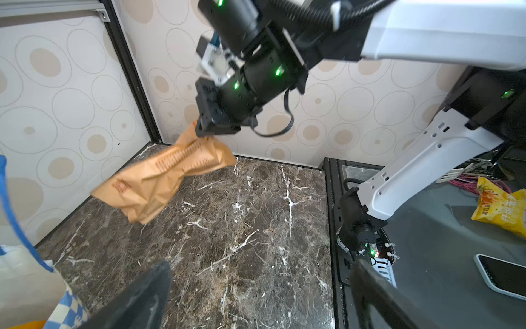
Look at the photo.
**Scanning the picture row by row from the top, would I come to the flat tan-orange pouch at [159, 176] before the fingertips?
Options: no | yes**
yes

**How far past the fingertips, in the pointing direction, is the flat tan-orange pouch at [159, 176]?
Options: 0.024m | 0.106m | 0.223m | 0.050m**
0.223m

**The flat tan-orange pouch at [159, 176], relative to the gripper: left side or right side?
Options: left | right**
left

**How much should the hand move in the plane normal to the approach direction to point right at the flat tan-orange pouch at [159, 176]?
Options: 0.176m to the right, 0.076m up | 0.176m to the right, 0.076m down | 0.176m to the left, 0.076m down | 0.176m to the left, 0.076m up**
0.176m to the left, 0.076m down

